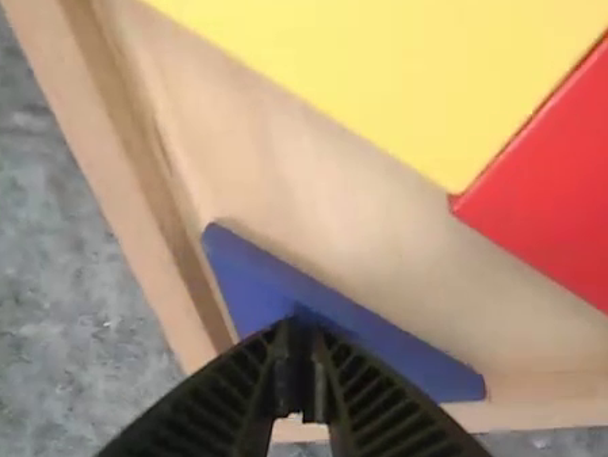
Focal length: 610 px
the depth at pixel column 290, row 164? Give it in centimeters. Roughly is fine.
12 centimeters from the camera.

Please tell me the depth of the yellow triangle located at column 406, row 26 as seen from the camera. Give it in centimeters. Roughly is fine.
I'd estimate 9 centimeters.

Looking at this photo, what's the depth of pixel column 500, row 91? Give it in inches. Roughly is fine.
Around 4 inches.

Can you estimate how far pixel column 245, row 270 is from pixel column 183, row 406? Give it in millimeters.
~36 millimeters

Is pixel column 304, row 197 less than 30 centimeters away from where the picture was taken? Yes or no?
yes

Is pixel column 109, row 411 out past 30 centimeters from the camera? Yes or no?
no

